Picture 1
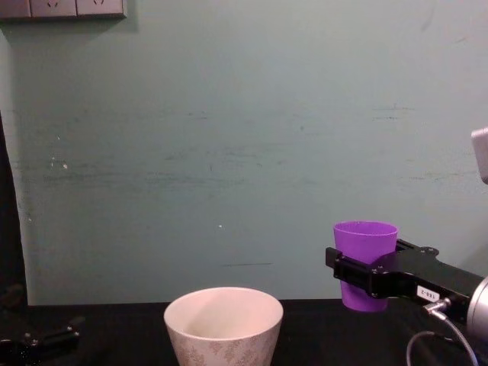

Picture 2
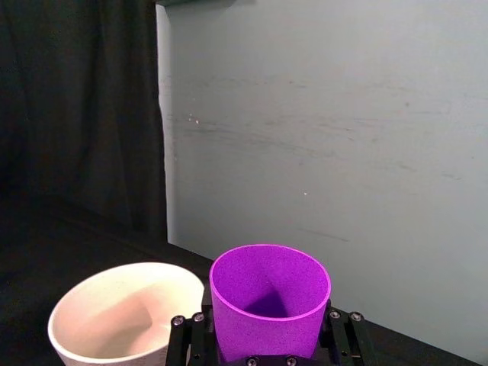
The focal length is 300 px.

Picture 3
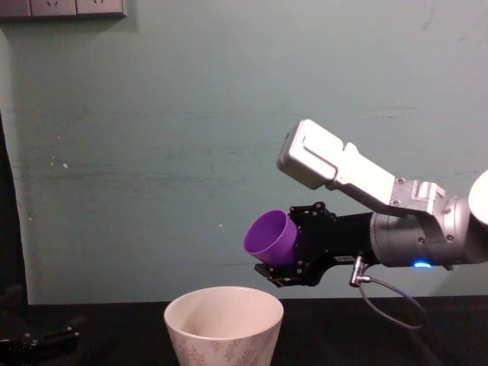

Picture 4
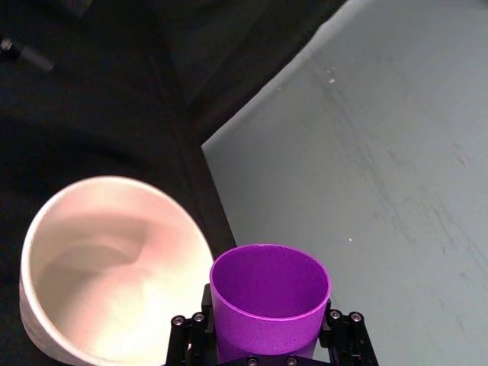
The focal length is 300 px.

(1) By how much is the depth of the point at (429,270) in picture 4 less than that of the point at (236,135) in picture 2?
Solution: 24.8 centimetres
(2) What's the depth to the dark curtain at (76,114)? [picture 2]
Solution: 75.9 centimetres
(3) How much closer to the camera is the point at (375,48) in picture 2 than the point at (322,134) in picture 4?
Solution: 12.1 centimetres
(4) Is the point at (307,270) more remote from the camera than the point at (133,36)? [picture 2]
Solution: No
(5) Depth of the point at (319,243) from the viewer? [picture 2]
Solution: 71.7 centimetres
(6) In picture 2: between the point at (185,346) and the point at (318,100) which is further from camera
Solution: The point at (318,100)
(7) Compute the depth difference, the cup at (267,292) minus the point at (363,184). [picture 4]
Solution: -44.8 centimetres
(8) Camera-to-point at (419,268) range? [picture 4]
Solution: 52.7 centimetres
